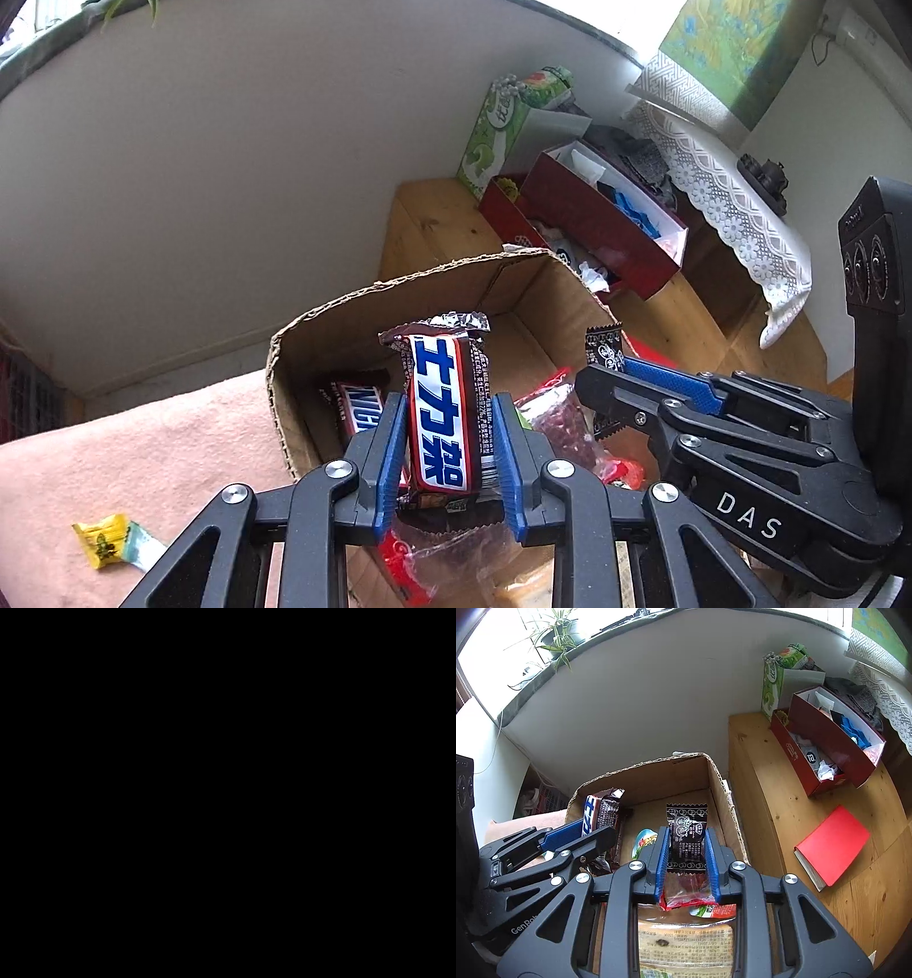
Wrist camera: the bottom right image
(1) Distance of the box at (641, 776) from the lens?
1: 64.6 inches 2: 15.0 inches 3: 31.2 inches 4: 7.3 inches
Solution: 4
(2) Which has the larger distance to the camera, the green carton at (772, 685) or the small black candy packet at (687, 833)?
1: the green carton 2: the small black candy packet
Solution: 1
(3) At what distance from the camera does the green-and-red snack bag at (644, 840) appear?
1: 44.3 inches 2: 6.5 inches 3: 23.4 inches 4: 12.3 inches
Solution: 2
